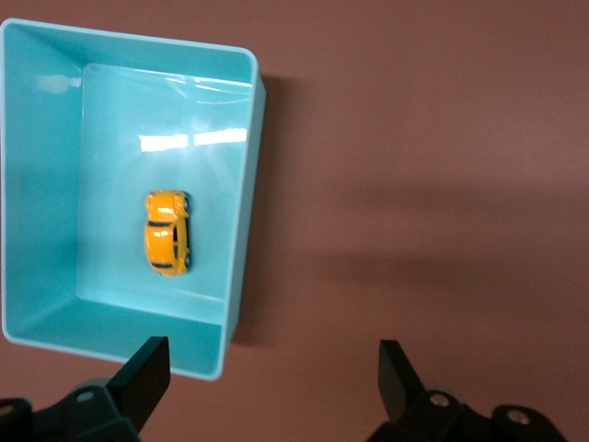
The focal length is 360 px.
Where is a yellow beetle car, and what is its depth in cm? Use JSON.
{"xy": [167, 227], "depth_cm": 41.4}
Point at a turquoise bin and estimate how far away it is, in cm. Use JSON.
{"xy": [115, 117], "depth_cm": 42.7}
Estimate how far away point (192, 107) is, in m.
0.417
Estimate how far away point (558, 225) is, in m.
0.404
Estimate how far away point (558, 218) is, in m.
0.403
